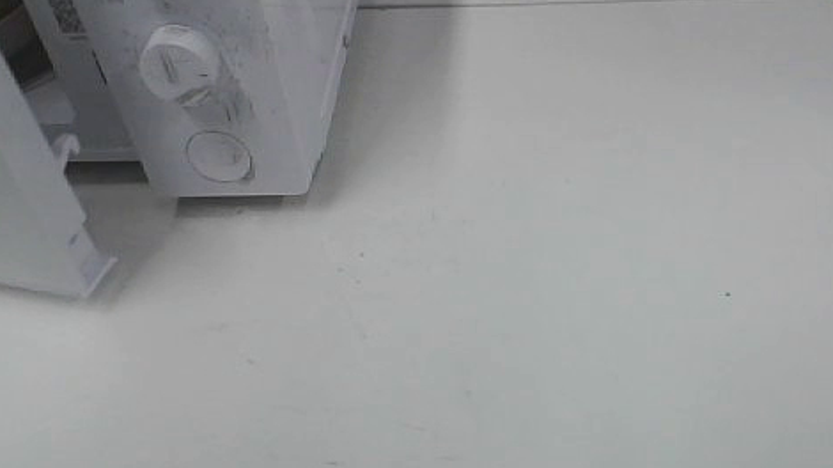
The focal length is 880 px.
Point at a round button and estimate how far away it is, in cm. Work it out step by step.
Location: (218, 155)
Endpoints: (188, 156), (250, 156)
Span in pixels = 250 − 188 = 62 px
Real span ≈ 3.5 cm
Distance from the camera = focal length × real span ÷ span in pixels = 880 × 3.5 ÷ 62 = 49.7 cm
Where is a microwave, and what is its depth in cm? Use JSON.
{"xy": [192, 64], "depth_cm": 44.0}
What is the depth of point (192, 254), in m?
0.517
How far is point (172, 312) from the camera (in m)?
0.488
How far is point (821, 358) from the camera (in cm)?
45.5
